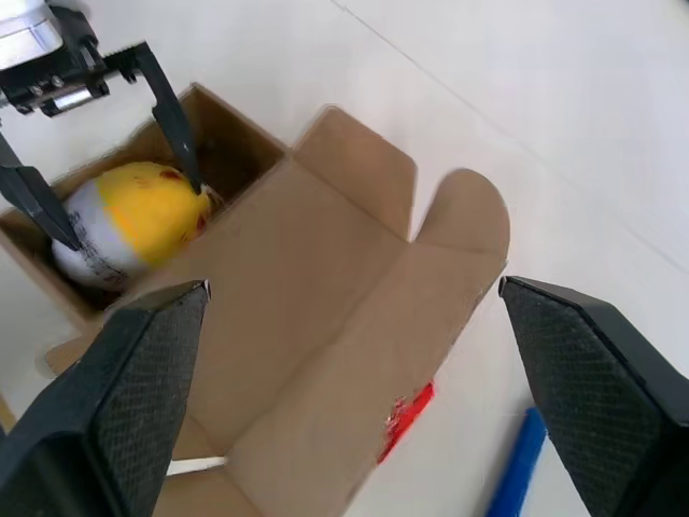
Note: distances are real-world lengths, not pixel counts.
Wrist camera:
1. How far is the point at x=463, y=130 to the point at x=32, y=93? Use a full sentence.
distance from the point at x=463, y=130 to the point at x=32, y=93 is roughly 11 inches
2. What's the camera depth reading for the point at x=190, y=157? Use a full sentence.
The distance from the camera to the point at x=190, y=157 is 9 inches.
3. Estimate the distance that separates the point at x=306, y=189 and the point at x=88, y=353. Use a full sentence.
A straight line from the point at x=306, y=189 to the point at x=88, y=353 would be 8 inches long.
4. Identify whichever of the point at x=32, y=93 and the point at x=427, y=87 lies farther from the camera. Use a full sentence.
Depth comparison of the point at x=32, y=93 and the point at x=427, y=87: the farther is the point at x=427, y=87.
5. Say the depth of the point at x=306, y=189. Use a full sentence.
From the look of it, the point at x=306, y=189 is 10 inches from the camera.
6. How much distance separates the camera from the point at x=182, y=97? Use a full sentence.
The point at x=182, y=97 is at a depth of 10 inches.
7. Compute the depth of the point at x=463, y=130 in camera coordinates. Use a full sentence.
The point at x=463, y=130 appears at a camera distance of 14 inches.
8. how far between the point at x=190, y=157 and the point at x=182, y=97
Use a full sentence.
The distance from the point at x=190, y=157 to the point at x=182, y=97 is 2 inches.
